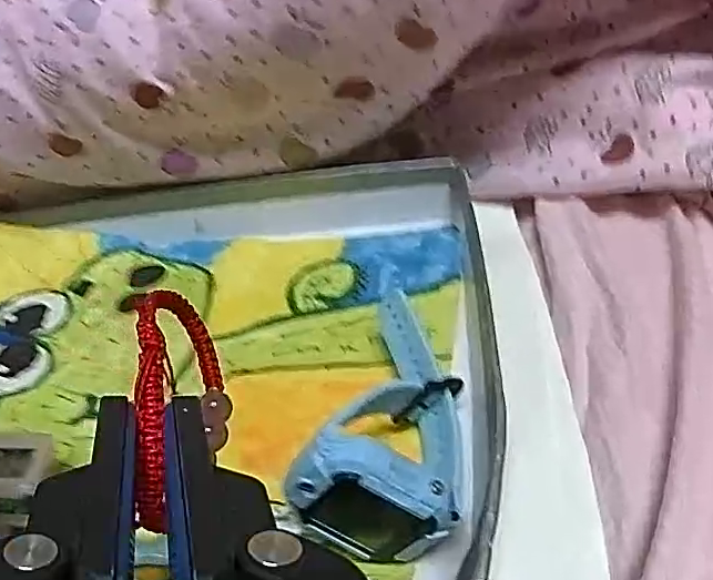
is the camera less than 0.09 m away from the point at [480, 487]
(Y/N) N
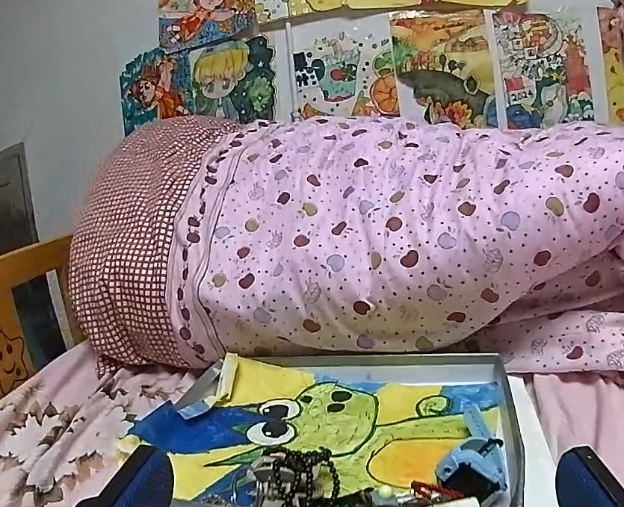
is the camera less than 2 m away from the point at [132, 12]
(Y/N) Y
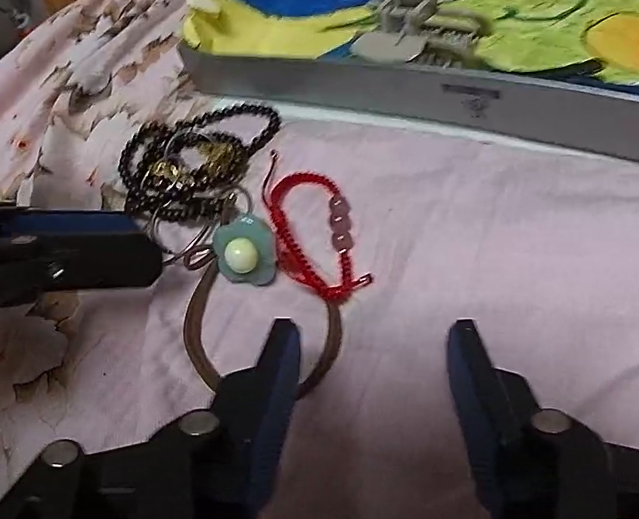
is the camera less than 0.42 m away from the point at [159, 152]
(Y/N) Y
